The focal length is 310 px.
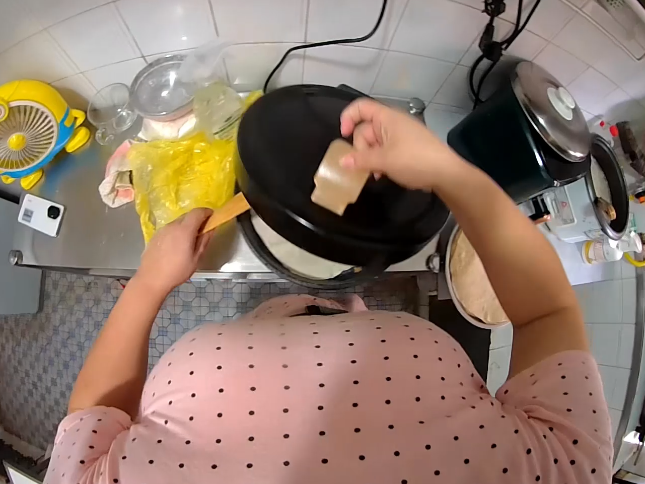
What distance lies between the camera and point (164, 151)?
1.580 feet

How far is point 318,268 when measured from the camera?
0.51 metres

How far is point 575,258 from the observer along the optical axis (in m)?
0.65

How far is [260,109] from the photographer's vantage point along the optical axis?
36.4 cm

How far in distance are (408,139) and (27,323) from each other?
6.460ft

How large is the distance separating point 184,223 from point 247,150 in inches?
4.82

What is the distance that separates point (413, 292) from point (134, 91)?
4.488 ft

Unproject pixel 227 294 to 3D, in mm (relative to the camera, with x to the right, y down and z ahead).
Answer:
(-405, 223, 1272)

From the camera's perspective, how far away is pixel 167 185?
1.644ft

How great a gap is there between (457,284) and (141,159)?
24.53 inches

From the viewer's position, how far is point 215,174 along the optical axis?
522 mm

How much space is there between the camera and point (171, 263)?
0.34m

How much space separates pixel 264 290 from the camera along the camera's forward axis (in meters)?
1.35

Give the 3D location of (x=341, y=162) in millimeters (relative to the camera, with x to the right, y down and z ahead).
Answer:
(20, -81, 309)

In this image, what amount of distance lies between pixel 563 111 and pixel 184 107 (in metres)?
0.69

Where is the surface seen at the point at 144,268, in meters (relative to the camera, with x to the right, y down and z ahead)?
(-0.215, 0.032, 0.333)

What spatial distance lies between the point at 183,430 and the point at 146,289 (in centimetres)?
20.1

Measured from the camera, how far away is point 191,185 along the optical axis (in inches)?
20.92
